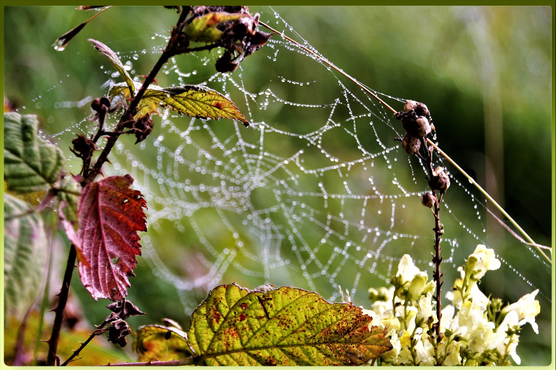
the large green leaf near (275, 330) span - 0.088 m
